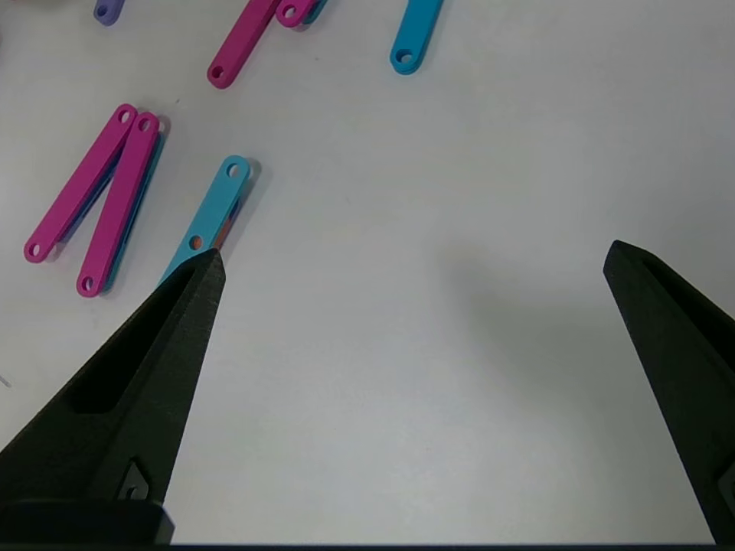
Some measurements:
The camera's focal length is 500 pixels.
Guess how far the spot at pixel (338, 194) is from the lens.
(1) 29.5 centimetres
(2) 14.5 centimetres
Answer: (1)
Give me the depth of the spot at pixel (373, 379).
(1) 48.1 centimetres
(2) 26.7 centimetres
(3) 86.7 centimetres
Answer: (2)
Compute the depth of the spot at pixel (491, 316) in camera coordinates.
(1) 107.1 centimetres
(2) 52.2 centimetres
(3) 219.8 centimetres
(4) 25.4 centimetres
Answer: (4)
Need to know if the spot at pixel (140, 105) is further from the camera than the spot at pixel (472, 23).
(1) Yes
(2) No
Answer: (1)
